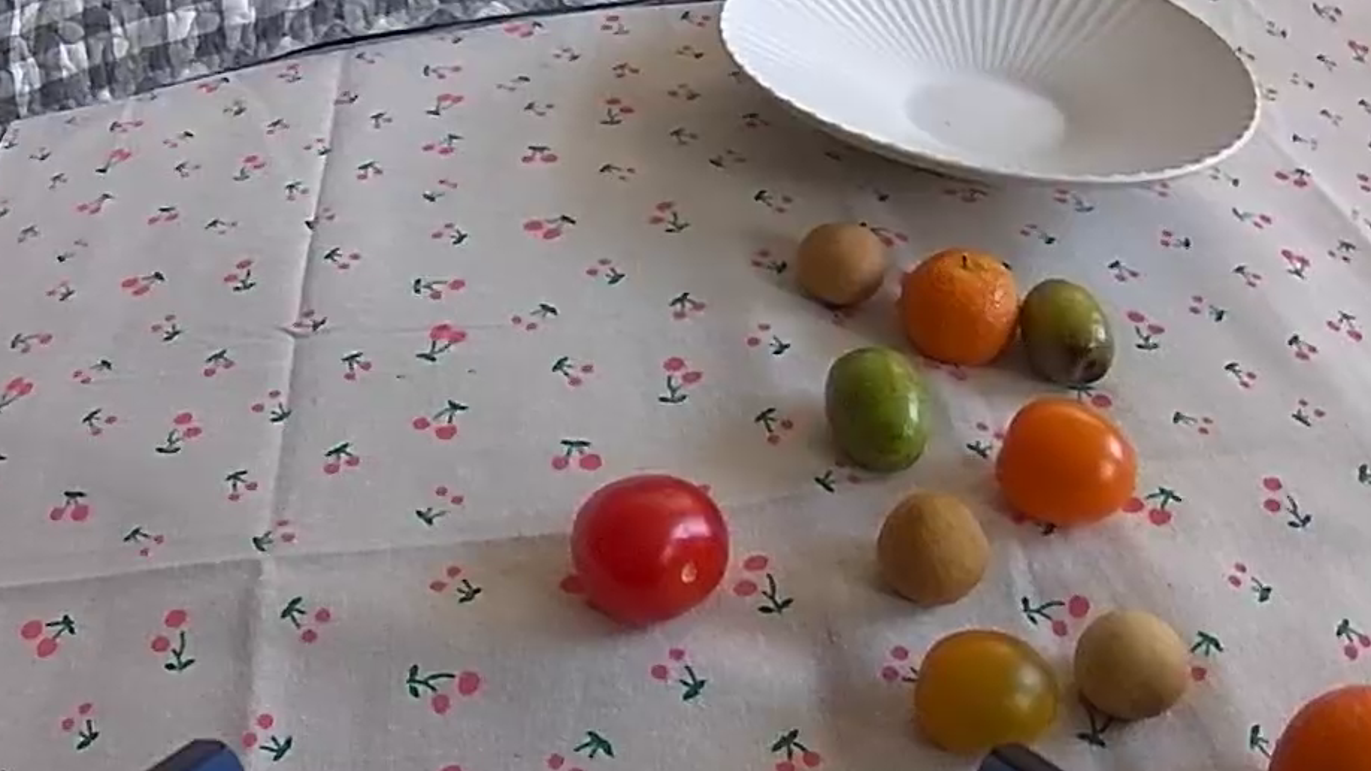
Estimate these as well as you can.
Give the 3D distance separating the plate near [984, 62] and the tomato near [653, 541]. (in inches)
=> The distance separating the plate near [984, 62] and the tomato near [653, 541] is roughly 12.2in.
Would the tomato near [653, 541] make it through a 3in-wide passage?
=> yep
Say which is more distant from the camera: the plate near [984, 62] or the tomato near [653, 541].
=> When the plate near [984, 62] and the tomato near [653, 541] are compared by camera distance, the farther is the plate.
